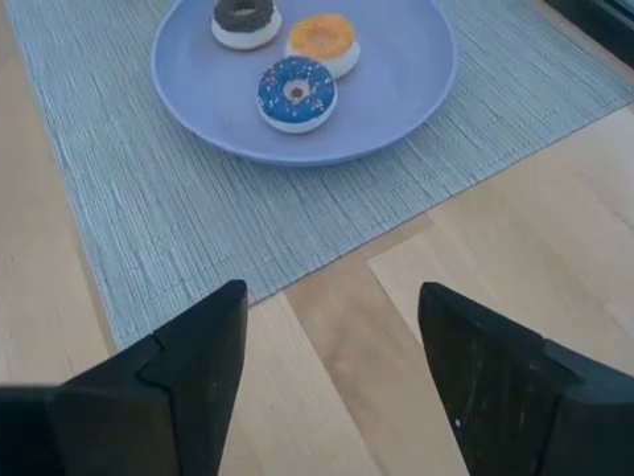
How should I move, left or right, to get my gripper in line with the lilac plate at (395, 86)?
Right.
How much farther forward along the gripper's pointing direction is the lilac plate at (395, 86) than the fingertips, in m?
0.210m.
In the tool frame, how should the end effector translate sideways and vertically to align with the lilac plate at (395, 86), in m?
0.056m to the right, 0.050m up.
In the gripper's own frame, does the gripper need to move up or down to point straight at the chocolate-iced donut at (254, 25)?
Up.
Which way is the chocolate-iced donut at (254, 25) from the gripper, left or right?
Left.
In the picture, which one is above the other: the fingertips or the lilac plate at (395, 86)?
The lilac plate at (395, 86).
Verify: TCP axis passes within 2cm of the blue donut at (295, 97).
No.
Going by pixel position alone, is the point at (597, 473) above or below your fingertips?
Below.
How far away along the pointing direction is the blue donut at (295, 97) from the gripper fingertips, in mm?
180mm.
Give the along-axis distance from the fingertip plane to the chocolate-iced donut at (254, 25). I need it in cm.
23.5cm.
